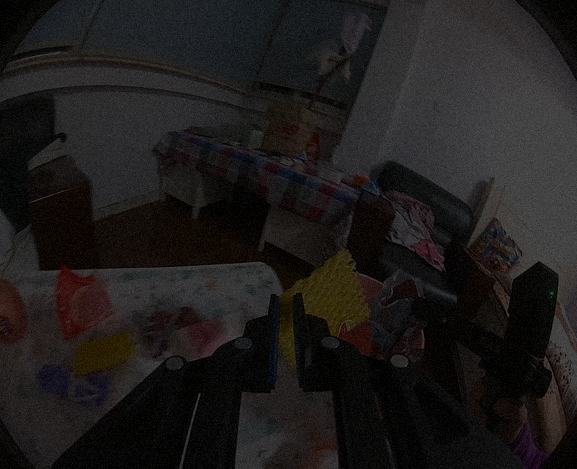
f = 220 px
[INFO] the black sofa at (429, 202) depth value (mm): 1230
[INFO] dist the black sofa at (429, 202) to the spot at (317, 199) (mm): 818
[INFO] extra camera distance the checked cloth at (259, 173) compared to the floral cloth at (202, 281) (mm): 768
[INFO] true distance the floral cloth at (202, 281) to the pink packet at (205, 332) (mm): 109
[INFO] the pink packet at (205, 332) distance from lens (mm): 222
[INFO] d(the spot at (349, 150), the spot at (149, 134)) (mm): 1360
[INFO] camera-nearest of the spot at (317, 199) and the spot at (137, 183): spot at (317, 199)
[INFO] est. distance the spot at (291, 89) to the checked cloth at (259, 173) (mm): 1096
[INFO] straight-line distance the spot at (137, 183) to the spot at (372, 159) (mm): 1628
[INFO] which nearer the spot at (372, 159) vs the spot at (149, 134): spot at (149, 134)
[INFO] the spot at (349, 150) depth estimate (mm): 1430
